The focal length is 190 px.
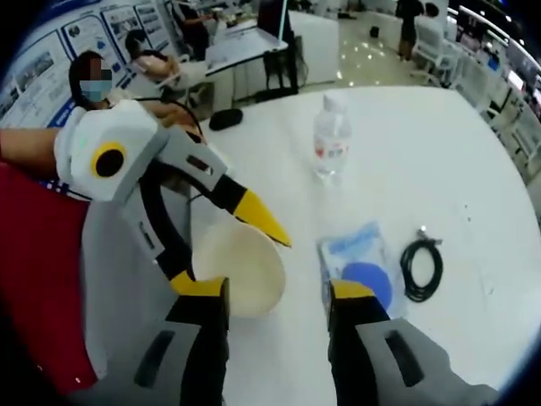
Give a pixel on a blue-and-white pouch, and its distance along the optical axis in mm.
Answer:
(366, 264), 263 mm

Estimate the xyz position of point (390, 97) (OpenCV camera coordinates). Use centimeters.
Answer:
(39.0, -34.5, 45.8)

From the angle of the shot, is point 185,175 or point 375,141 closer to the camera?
point 185,175

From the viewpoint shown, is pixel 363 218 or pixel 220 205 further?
pixel 363 218

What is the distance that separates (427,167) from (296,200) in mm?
331

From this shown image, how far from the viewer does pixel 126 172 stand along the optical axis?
0.355 ft

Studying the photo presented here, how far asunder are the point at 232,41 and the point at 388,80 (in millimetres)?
2402

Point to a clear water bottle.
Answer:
(332, 139)

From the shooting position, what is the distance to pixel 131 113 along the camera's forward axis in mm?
88

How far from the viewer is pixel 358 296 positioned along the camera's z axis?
84 mm

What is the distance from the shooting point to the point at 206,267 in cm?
13.0

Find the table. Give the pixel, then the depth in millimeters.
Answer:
(433,174), 316 millimeters

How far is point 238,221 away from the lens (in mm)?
138

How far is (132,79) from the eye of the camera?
1.357 m

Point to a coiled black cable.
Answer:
(422,268)

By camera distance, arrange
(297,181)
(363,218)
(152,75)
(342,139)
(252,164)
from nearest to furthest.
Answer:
1. (342,139)
2. (363,218)
3. (297,181)
4. (252,164)
5. (152,75)

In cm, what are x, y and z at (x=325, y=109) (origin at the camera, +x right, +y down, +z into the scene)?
(7.6, -13.0, 23.3)

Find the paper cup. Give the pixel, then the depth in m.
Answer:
[238, 266], 0.126 m

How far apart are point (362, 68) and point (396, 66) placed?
31.54 inches

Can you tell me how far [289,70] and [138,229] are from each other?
2.736 ft

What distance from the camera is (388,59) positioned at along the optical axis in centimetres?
214.6

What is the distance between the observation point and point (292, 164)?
0.388 m
